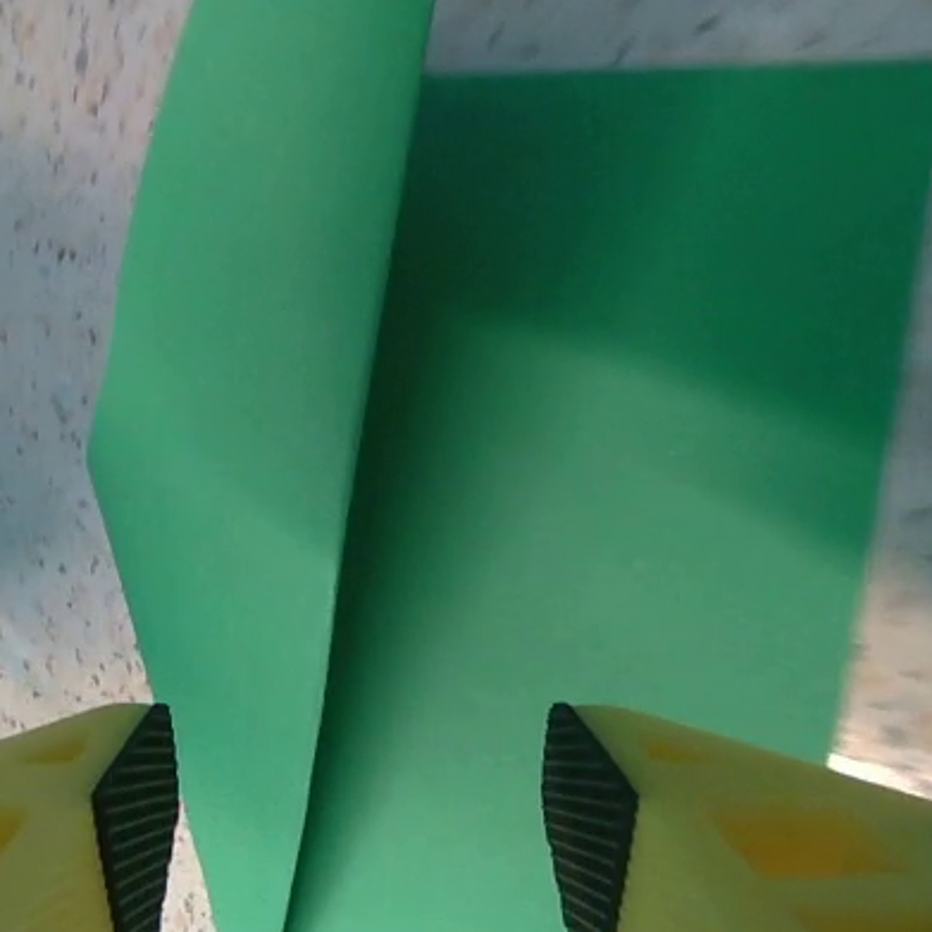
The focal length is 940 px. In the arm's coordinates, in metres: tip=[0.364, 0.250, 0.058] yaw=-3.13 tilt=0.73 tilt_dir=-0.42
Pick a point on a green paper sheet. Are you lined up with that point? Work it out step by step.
Green paper sheet: at (625, 363)
Going straight down, the gripper lands at: (582, 598)
Gap right in the image: about 0.005 m
Gap up in the image: about 0.034 m
Image right, in the arm's axes = (cos(yaw), sin(yaw)) = (cos(-3.13), sin(-3.13)) = (-1.000, -0.012)
Image up, in the arm's axes = (-sin(yaw), cos(yaw)) = (0.012, -1.000)
Move = gap right * image right + gap up * image up = 0.005 * (-1.000, -0.012) + 0.034 * (0.012, -1.000) = (-0.005, -0.034) m
Target = tip + move = (0.364, 0.250) + (-0.005, -0.034) = (0.359, 0.216) m
Length of the move = sqrt((-0.005)^2 + (-0.034)^2) = 0.034 m
Lined up (within 0.02 m)? 0.034 >= 0.02, so no
